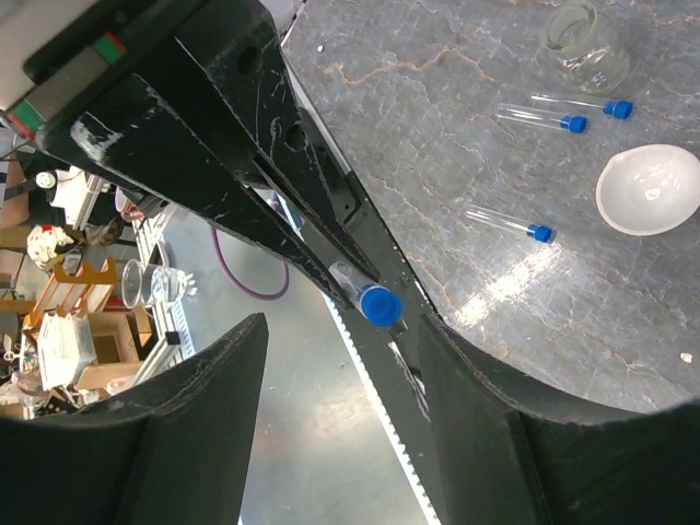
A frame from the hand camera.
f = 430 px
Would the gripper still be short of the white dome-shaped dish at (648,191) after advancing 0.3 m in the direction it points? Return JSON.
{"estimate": false}
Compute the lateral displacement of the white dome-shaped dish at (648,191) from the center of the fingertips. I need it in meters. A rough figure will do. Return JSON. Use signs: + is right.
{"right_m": 0.22}
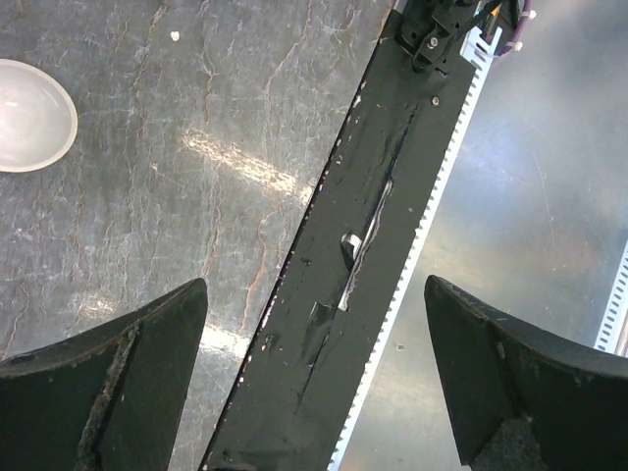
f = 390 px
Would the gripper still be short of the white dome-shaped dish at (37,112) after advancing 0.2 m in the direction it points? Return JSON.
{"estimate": false}
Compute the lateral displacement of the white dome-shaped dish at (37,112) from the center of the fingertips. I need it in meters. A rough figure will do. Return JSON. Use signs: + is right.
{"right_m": -0.17}
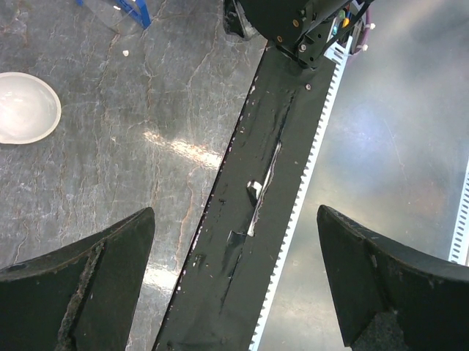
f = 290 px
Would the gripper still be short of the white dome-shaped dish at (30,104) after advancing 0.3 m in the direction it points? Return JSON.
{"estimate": false}
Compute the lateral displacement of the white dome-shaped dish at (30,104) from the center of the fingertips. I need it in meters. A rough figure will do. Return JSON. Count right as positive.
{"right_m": -0.19}
